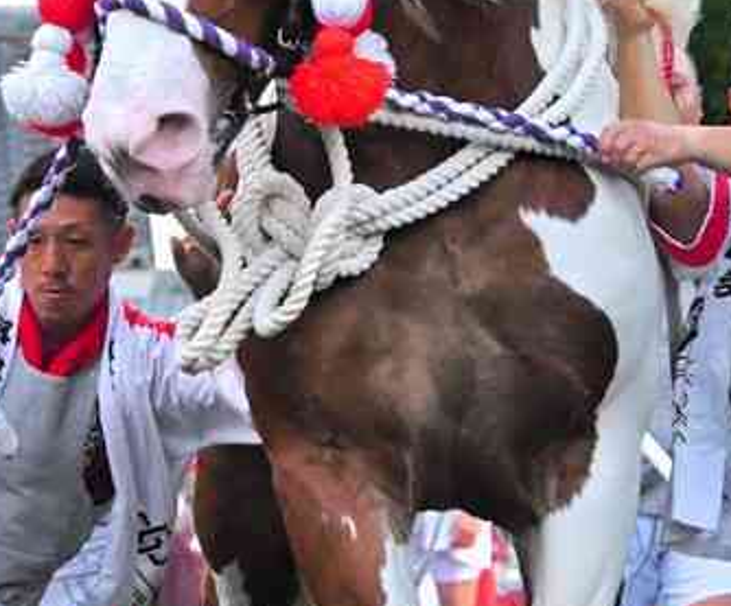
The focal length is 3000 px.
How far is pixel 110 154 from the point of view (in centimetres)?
423

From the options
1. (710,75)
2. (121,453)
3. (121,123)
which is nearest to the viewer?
(121,123)

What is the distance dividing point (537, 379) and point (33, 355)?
1.37 metres

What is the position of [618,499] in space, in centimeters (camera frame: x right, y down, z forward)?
(39, 31, 467)

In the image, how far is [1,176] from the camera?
1908cm

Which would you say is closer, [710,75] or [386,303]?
[386,303]

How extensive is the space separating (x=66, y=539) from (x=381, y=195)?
1.39m

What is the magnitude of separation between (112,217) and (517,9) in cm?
106

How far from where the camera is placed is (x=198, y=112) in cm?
427

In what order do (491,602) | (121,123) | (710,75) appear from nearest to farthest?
(121,123)
(710,75)
(491,602)

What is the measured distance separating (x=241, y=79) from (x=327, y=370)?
1.51 feet

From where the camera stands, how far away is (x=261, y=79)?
14.9 ft

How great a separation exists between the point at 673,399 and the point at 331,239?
1.10 m

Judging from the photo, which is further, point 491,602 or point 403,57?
point 491,602

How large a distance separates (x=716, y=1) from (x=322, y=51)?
17.2 feet

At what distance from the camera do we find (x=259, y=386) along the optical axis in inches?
184

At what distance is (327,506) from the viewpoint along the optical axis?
4.50 meters

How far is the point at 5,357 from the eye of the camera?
5630mm

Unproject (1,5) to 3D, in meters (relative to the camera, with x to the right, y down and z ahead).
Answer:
(-2.81, -2.30, 23.06)

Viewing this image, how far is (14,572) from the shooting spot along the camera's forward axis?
5.62 m

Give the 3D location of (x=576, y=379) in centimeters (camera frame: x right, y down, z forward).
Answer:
(33, 12, 463)

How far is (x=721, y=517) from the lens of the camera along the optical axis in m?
5.71
